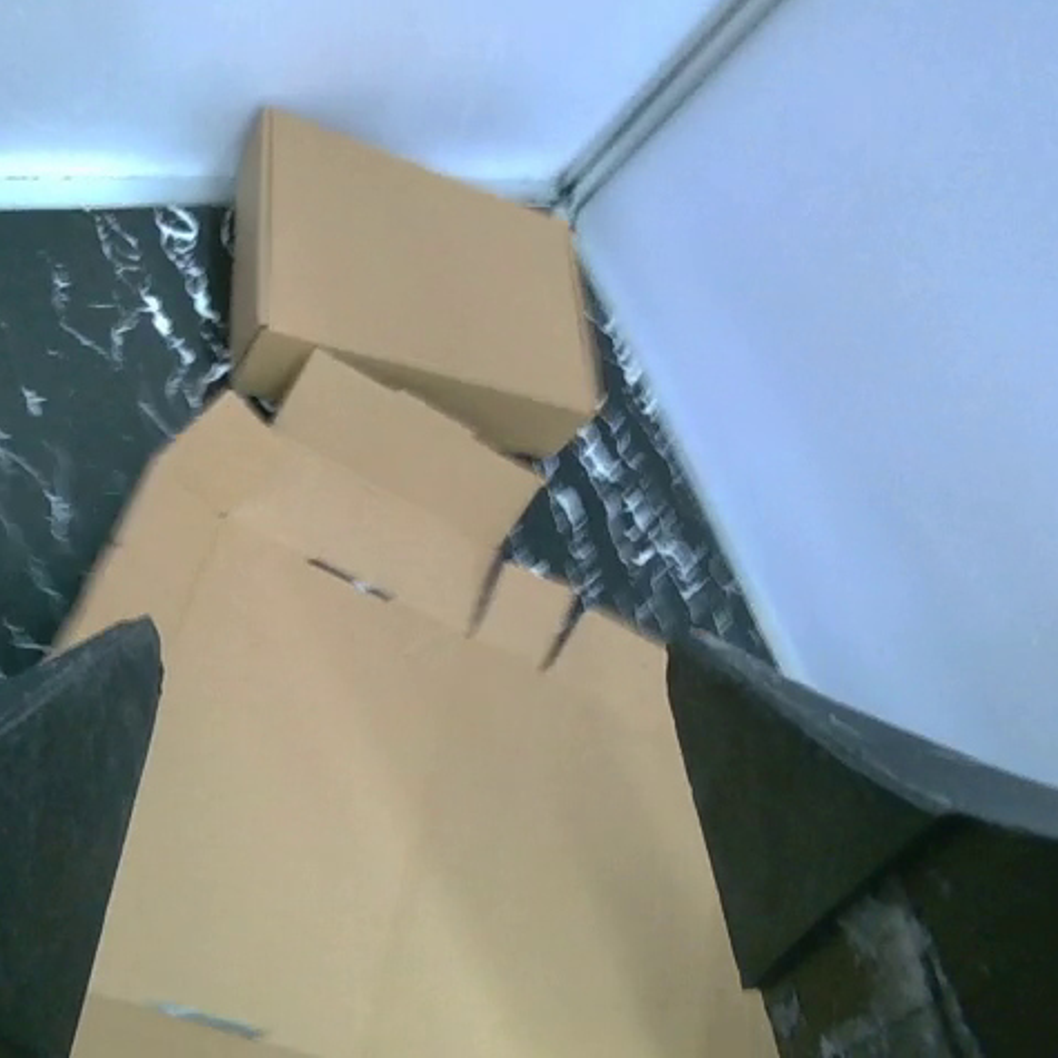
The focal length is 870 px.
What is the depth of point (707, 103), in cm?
74.4
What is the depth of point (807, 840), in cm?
9.6
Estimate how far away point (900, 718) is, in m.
0.727
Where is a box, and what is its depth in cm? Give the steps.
Position in the image: (437, 283)
Edges: (237, 247), (587, 323)
Apparent size = √((587 - 237)² + (323 - 247)²) = 358 px
Physical size ≈ 26.0 cm
Depth = focal length · physical size / apparent size = 870 · 26.0 / 358 = 63.2 cm
